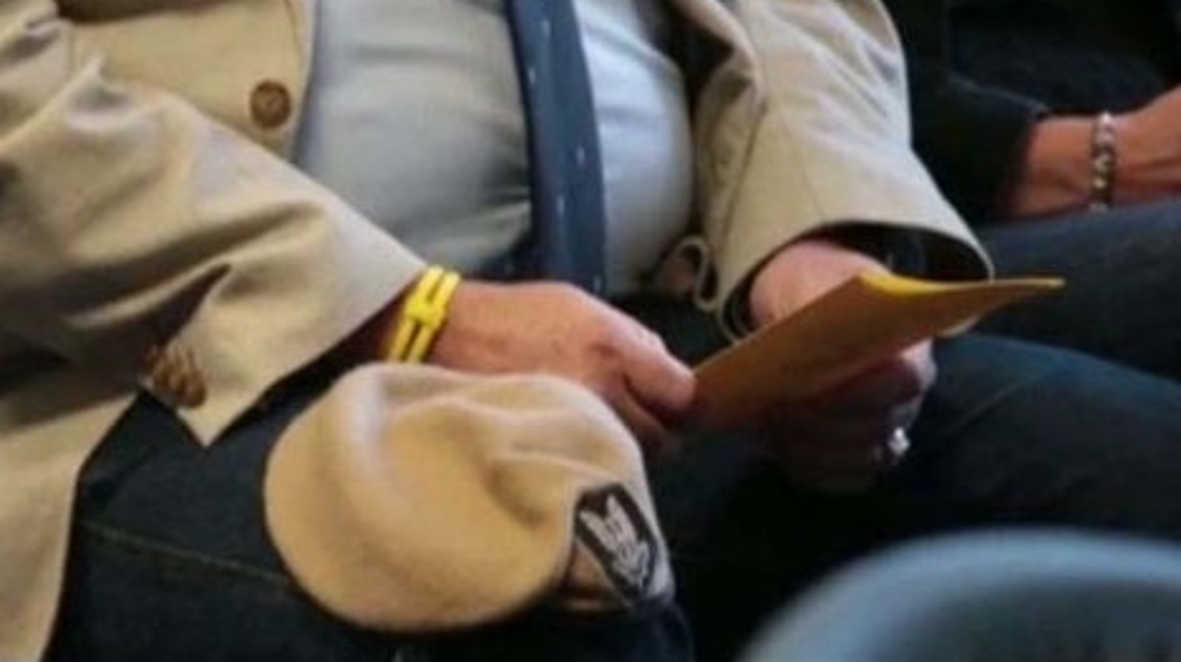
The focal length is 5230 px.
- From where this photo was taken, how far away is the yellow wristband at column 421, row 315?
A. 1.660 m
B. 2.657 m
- B
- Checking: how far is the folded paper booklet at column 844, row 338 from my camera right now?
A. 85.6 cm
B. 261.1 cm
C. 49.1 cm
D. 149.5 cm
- B
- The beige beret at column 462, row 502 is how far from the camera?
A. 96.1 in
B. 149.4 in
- A
